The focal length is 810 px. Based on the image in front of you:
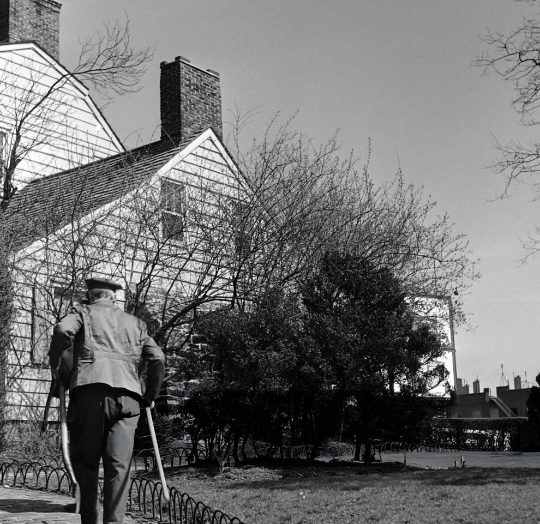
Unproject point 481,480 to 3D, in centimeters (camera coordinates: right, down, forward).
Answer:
(262, 271, 993)

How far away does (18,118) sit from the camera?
635 inches

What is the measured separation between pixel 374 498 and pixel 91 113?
1700 centimetres

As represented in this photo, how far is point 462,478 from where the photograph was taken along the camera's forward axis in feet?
33.9

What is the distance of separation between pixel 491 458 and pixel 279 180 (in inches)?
324

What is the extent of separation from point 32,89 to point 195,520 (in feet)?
36.2

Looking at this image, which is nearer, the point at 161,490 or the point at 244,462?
the point at 161,490

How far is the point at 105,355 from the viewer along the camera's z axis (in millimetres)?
6857

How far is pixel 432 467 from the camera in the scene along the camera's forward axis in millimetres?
14549

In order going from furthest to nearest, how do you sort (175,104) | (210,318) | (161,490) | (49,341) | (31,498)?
1. (175,104)
2. (49,341)
3. (210,318)
4. (31,498)
5. (161,490)

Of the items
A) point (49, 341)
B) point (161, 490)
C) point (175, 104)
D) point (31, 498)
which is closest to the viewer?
point (161, 490)

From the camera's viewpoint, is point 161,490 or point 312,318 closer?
point 161,490

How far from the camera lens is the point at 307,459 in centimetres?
1426

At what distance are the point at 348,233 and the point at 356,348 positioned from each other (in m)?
5.35

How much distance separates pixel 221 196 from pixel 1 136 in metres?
4.54

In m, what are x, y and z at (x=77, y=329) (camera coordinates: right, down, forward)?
(-1.66, 0.58, 6.90)

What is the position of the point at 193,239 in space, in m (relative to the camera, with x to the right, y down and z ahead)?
(-1.60, -0.47, 16.95)

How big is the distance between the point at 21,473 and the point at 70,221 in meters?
5.44

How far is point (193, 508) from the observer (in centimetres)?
800

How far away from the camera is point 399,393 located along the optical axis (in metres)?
14.2

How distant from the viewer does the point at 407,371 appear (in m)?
14.2

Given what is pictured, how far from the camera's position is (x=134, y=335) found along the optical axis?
23.3ft
